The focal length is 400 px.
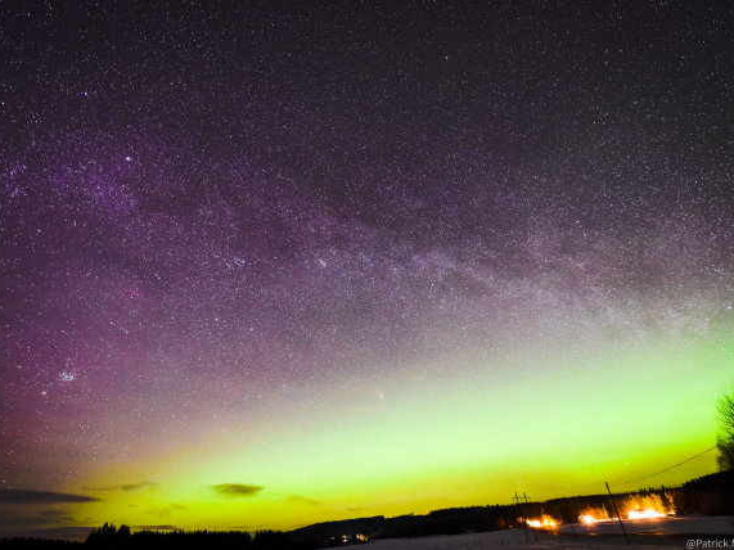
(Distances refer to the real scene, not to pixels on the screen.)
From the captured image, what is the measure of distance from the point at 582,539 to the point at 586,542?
20.0 feet

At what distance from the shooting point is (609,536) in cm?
3503

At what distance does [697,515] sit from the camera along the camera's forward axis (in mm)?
43374

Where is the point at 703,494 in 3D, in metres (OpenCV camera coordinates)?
(34.97, 23.07, 43.32)

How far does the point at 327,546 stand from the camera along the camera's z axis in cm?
6481

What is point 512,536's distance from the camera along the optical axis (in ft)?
175

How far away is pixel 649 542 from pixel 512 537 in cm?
2903

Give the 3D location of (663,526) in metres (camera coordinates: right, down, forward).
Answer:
(25.78, 22.10, 36.08)

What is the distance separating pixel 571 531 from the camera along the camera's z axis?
50637 millimetres

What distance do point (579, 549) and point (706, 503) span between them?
86.1 feet

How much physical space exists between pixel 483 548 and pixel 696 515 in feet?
80.4

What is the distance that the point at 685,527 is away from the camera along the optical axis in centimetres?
3204

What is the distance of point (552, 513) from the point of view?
76.5m

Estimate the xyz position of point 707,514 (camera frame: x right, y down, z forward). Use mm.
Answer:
(34323, 24467, 42032)

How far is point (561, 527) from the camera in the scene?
60.7 m

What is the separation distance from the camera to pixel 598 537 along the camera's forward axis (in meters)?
35.4
